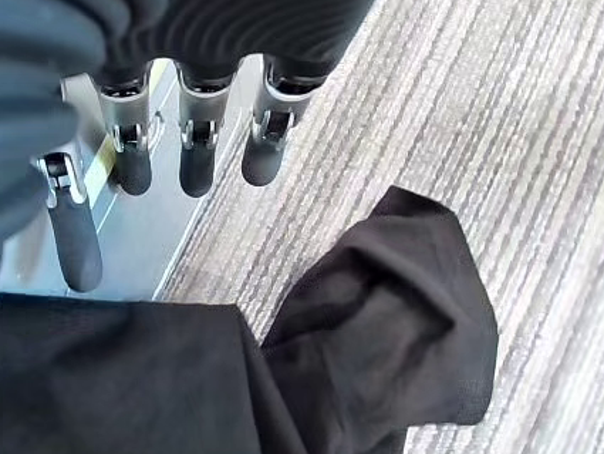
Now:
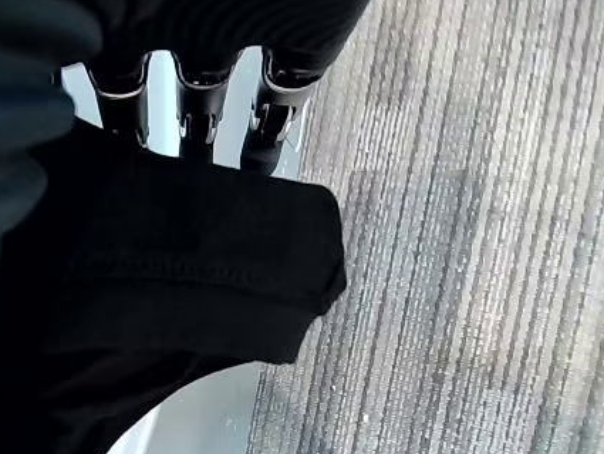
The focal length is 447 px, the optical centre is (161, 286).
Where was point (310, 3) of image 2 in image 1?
on the gripper
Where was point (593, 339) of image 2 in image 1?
out of view
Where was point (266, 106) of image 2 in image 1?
on the gripper
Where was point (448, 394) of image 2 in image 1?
out of view
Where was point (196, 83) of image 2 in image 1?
on the gripper
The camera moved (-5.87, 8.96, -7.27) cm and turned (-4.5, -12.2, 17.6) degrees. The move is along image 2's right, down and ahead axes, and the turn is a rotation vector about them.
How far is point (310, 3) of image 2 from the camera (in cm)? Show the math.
Same point in image 1: it moves with the camera, so can't triangulate
Estimated depth ≈ 7.6 cm
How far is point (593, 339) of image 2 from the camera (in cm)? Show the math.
Same point in image 1: out of view, so can't triangulate
Estimated depth ≈ 27.5 cm
